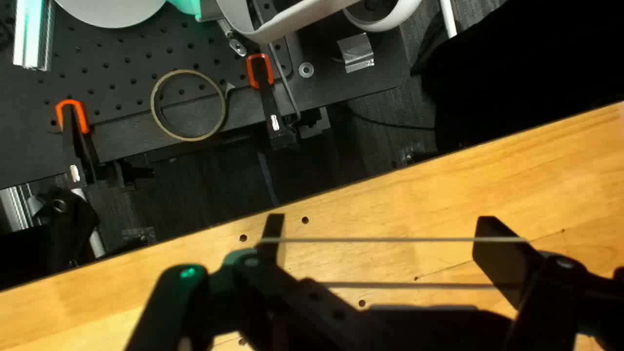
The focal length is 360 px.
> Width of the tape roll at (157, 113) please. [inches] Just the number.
3.3
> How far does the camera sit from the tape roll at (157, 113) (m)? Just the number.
0.406
